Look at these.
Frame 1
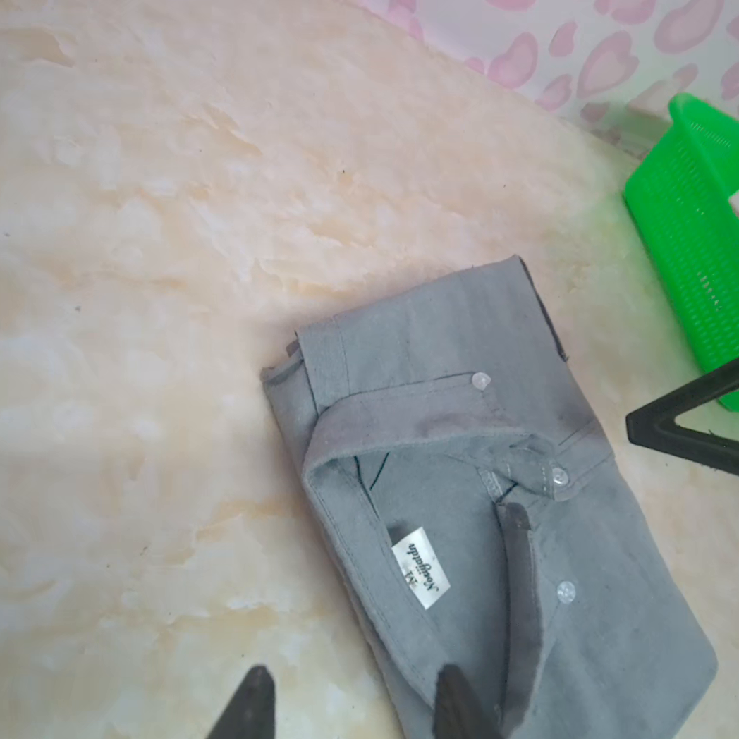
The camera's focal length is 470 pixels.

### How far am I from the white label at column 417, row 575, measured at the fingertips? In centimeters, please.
about 15.7 cm

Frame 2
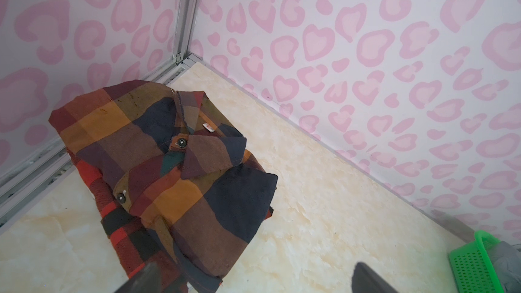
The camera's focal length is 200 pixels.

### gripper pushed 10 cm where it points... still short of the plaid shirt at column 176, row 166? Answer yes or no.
yes

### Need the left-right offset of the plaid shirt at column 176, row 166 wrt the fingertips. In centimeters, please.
left 9.7 cm

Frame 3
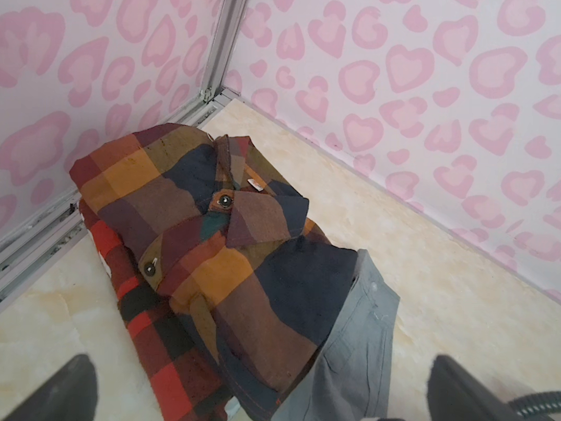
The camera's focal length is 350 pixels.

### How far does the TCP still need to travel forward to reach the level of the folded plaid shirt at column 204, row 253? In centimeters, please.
about 19.7 cm

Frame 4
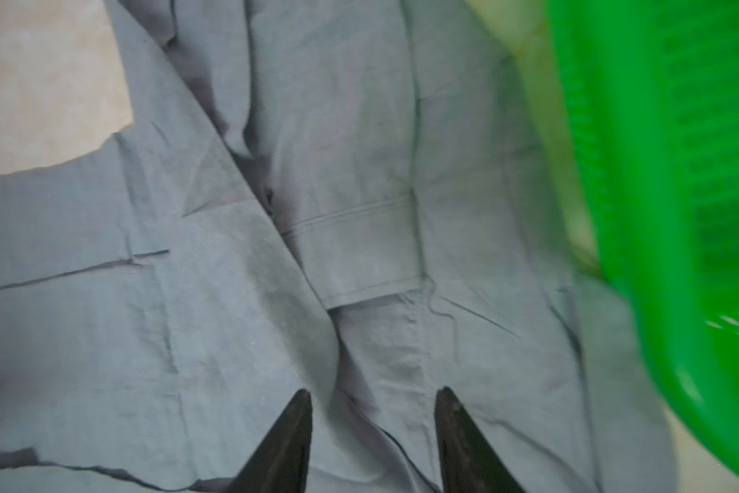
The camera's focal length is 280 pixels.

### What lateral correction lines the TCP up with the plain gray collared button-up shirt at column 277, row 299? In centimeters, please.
left 5.6 cm

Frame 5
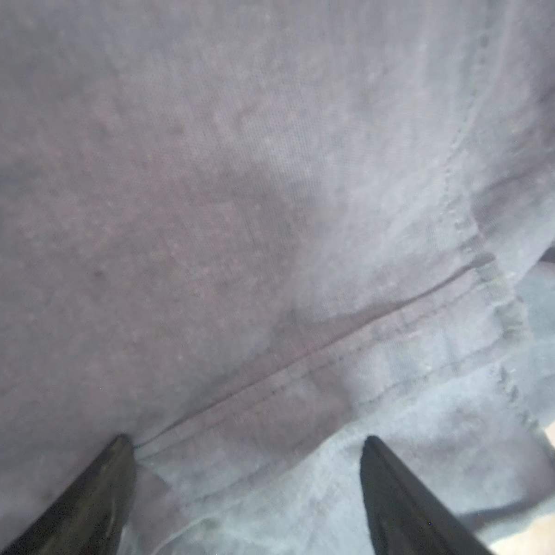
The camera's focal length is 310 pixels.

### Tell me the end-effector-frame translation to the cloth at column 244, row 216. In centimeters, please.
right 0.1 cm, up 6.2 cm, forward 2.7 cm

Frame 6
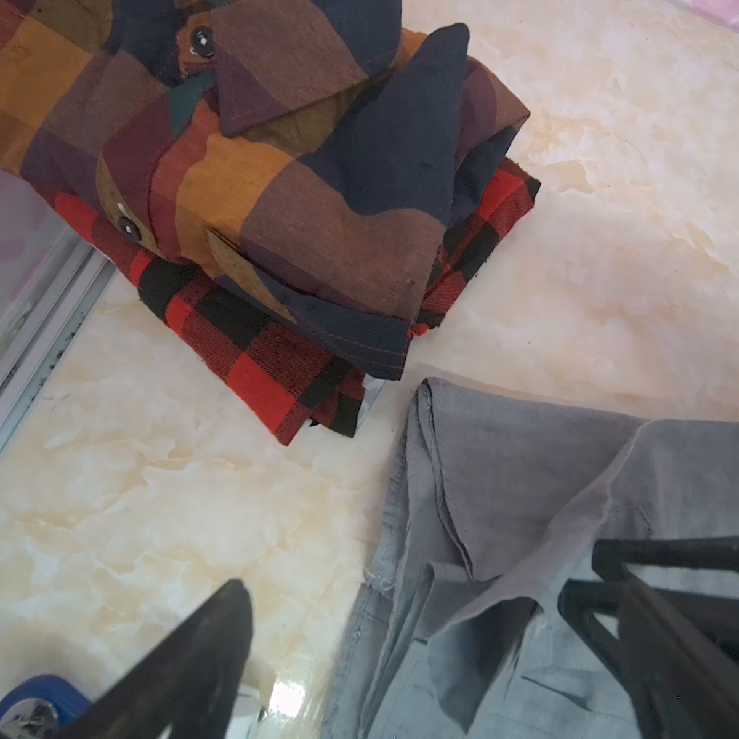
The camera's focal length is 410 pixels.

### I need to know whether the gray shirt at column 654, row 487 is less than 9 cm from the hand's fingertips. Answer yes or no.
no

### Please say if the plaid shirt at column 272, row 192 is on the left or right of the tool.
left

